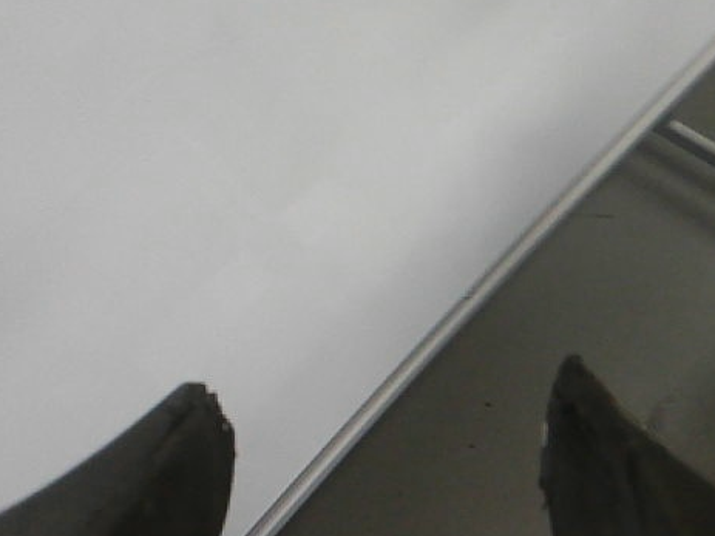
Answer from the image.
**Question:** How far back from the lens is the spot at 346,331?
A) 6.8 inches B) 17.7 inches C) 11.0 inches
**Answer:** B

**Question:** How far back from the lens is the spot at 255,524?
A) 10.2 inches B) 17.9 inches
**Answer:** B

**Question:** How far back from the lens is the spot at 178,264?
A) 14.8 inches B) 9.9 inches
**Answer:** A

